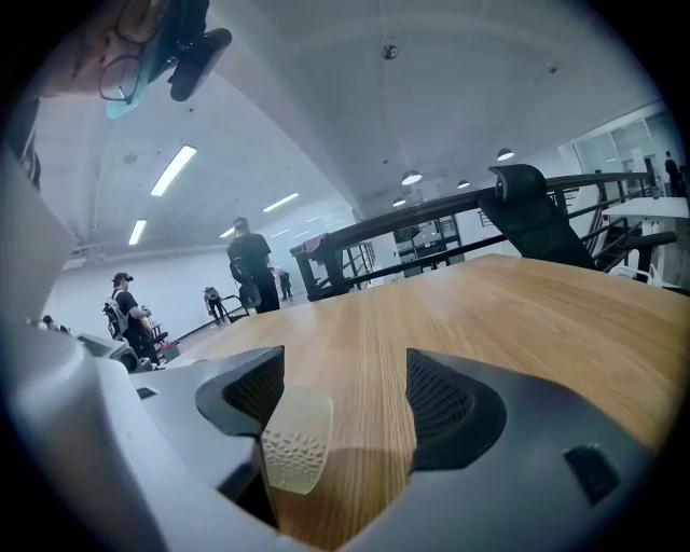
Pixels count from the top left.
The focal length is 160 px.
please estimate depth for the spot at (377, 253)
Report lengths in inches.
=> 231.4 in
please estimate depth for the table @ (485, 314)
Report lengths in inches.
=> 8.8 in
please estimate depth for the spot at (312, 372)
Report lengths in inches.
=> 9.0 in
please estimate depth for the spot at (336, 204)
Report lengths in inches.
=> 195.0 in
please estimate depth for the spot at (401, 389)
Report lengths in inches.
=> 6.1 in
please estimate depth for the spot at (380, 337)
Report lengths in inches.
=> 10.9 in
